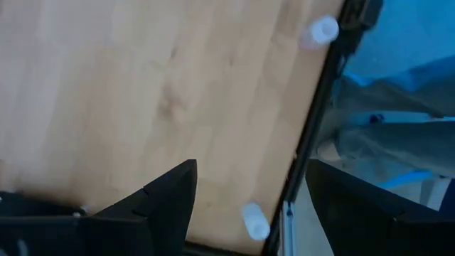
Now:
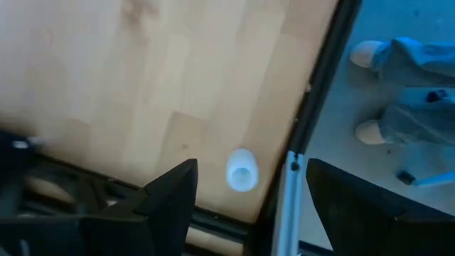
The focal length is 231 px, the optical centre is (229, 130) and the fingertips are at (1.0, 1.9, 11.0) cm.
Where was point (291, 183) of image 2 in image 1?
[288, 227]
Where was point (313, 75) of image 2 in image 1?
[298, 146]
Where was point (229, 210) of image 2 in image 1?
[242, 247]
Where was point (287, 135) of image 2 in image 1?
[282, 191]
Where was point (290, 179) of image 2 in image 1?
[287, 224]
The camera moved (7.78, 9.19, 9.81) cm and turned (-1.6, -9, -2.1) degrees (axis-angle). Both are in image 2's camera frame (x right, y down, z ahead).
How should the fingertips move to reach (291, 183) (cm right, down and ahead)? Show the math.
Match in image 1: (288, 227)
Lens distortion: small
Corrected for the turn = (288, 227) rotated by (1.6, 9, 2.1) degrees = (324, 227)
Parallax in y = 227 − 183 = 44 px
Pixels from centre = 227 − 130 = 97 px
Depth = (focal length × move down − pixels from centre × move ahead) / parallax = (231 × 9.19 − 97 × 9.81) / 44 = (2122.89 − 951.57) / 44 = 1171.32 / 44 = 26.6 cm
Right of the camera = (x − centre x) × depth / focal length = (291 − 229) × 26.6 / 231 = 7.1 cm
Down from the camera = (y − centre y) × depth / focal length = (183 − 130) × 26.6 / 231 = 6.1 cm
Offset = (right, down, depth) − fingertips = (7.1, 6.1, 26.6) − (1.0, 1.9, 11.0) = (6.1, 4.2, 15.6) cm
Is that point where the fingertips would close? no
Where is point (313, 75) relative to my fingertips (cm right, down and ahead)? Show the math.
Match in image 1: (298, 146)
Lens distortion: small
Corrected for the turn = (298, 146) rotated by (1.6, 9, 2.1) degrees = (339, 144)
Parallax in y = 144 − 75 = 69 px
Pixels from centre = 144 − 130 = 14 px
Depth = (focal length × move down − pixels from centre × move ahead) / parallax = (231 × 9.19 − 14 × 9.81) / 69 = (2122.89 − 137.34) / 69 = 1985.55 / 69 = 28.8 cm
Right of the camera = (x − centre x) × depth / focal length = (313 − 229) × 28.8 / 231 = 10.5 cm
Down from the camera = (y − centre y) × depth / focal length = (75 − 130) × 28.8 / 231 = -6.9 cm
Offset = (right, down, depth) − fingertips = (10.5, -6.9, 28.8) − (1.0, 1.9, 11.0) = (9.5, -8.8, 17.8) cm
Is that point where the fingertips would close? no
